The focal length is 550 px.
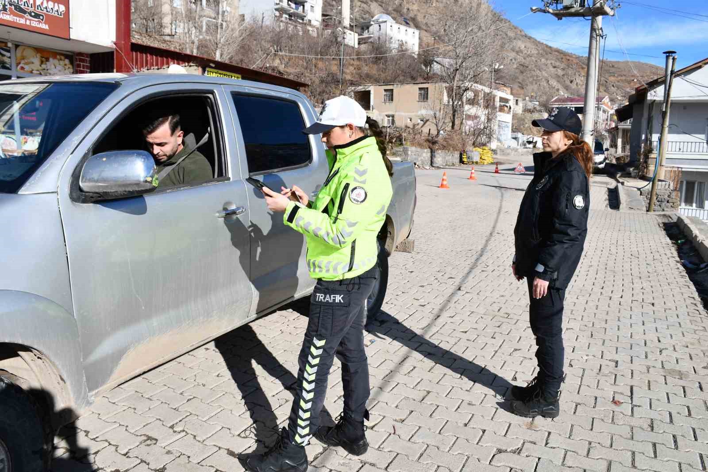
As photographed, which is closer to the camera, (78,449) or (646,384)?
(78,449)

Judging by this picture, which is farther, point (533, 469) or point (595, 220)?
point (595, 220)

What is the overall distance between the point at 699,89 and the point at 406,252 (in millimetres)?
33156

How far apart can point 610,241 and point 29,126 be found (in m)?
9.96

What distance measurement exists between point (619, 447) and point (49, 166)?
3.38 m

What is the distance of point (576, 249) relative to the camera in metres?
3.26

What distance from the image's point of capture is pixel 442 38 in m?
55.6

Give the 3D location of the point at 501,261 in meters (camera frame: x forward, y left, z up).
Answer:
(8.33, -2.25, -0.38)

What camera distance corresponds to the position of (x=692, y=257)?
9367 millimetres

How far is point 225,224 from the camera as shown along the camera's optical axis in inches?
125

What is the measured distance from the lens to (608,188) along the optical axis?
2256 cm

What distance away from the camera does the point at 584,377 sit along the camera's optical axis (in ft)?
13.8

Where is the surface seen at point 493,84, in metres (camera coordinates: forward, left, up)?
(58.78, -14.99, 16.28)

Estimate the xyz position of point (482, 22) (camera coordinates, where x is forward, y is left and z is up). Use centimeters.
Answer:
(4572, -1073, 1789)

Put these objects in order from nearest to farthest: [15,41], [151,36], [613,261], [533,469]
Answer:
[533,469] < [613,261] < [15,41] < [151,36]

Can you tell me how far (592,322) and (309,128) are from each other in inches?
165

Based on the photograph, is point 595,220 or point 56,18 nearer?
point 56,18

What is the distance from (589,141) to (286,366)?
21.2m

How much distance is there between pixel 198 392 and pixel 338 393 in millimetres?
950

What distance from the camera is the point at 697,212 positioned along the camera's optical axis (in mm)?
34250

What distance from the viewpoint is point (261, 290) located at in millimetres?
3549

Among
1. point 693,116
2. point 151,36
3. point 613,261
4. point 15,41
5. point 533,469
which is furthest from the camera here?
point 693,116

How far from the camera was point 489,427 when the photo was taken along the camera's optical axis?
3.43 metres
